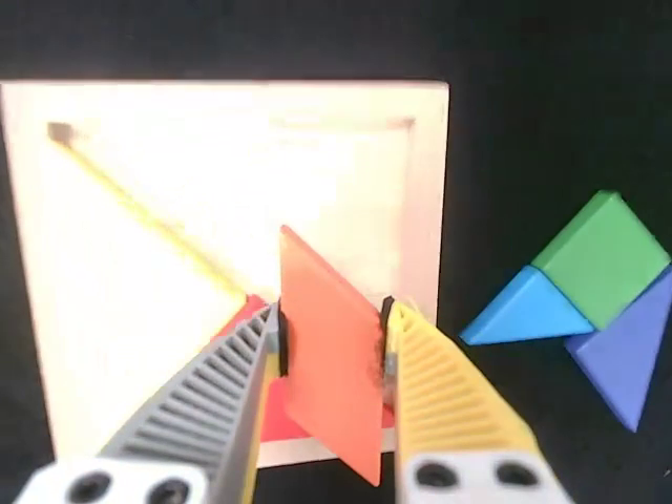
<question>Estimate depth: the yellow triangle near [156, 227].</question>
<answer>About 13.9cm.</answer>
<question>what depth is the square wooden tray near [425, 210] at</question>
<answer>About 15.2cm.</answer>
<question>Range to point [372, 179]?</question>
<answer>About 14.9cm.</answer>
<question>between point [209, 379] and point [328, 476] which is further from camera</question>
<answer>Point [328, 476].</answer>
